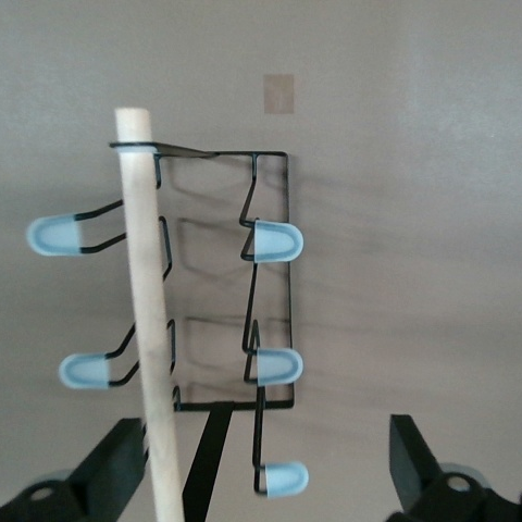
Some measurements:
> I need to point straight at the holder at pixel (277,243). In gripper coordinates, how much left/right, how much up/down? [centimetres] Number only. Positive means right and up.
[0.2, 6.9]
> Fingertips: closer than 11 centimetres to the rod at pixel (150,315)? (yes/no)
Yes
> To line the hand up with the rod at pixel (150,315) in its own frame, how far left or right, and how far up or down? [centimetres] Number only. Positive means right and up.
[-5.2, 3.9]
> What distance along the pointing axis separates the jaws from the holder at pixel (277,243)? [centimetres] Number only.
5.4
